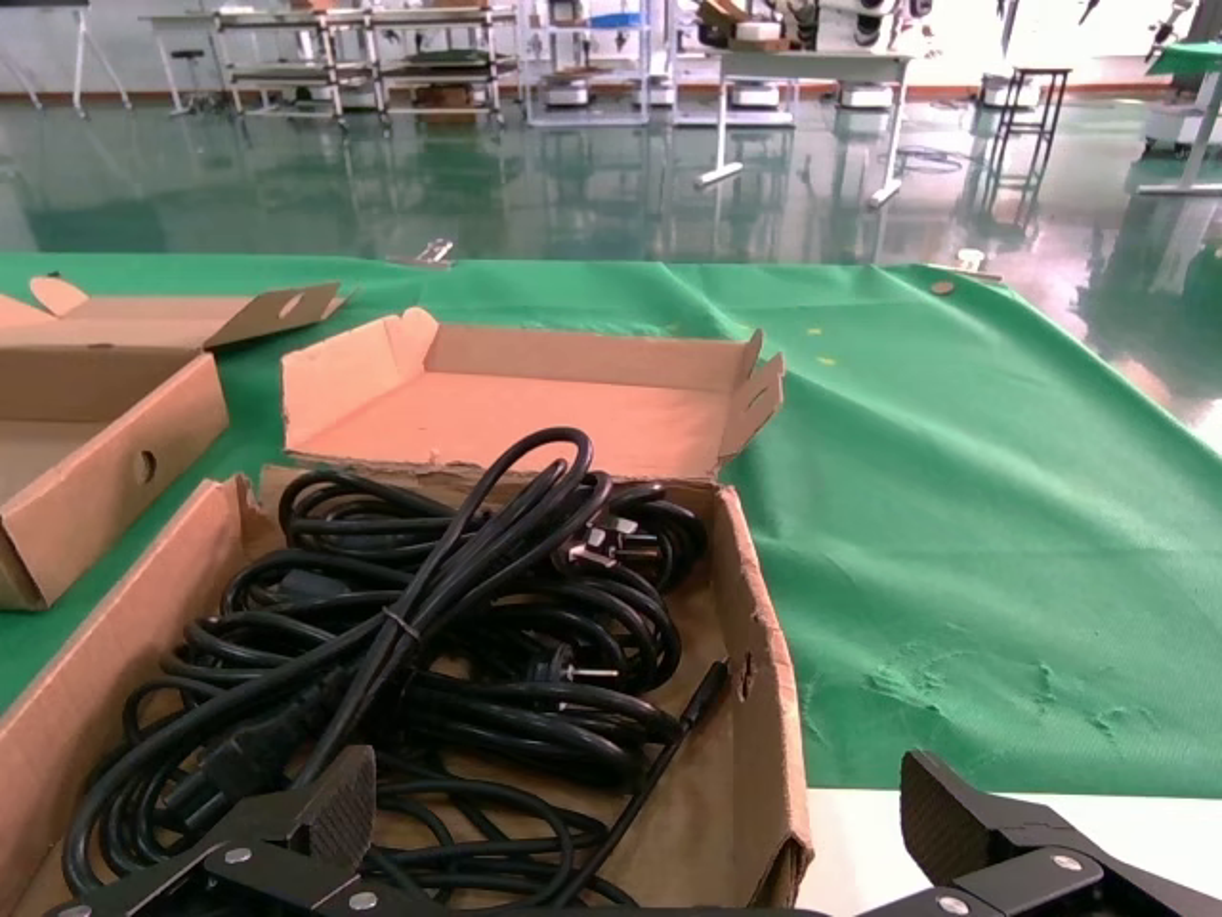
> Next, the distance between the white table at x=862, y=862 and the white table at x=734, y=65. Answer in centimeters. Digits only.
392.2
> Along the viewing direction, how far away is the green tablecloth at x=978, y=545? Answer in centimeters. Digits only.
38.0
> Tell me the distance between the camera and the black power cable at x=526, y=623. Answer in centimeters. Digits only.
30.1
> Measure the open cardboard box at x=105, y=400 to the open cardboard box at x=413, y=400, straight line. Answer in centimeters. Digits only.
20.2
